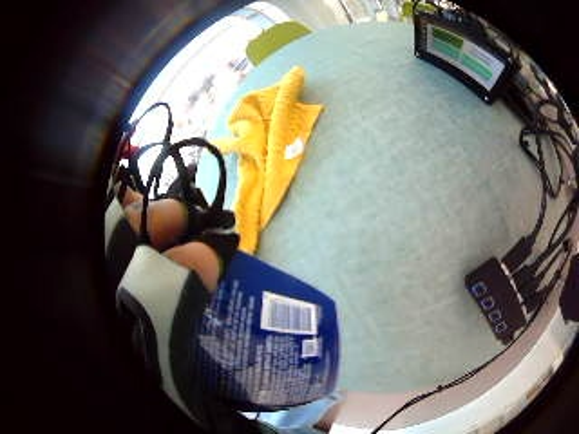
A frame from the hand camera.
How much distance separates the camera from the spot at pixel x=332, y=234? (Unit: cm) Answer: Roughly 15.5 centimeters from the viewpoint.
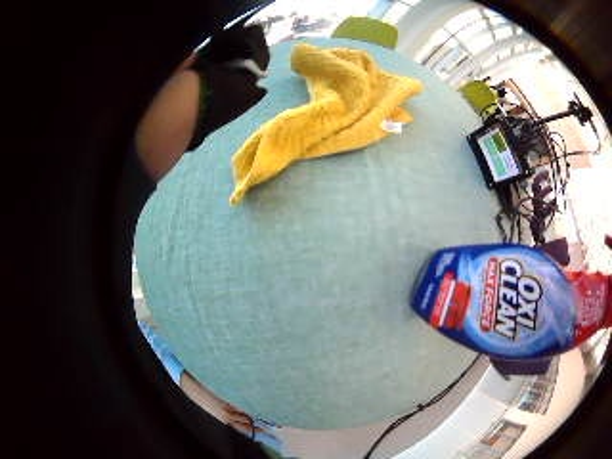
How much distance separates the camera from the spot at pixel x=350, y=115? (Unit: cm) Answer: Roughly 13.5 centimeters from the viewpoint.
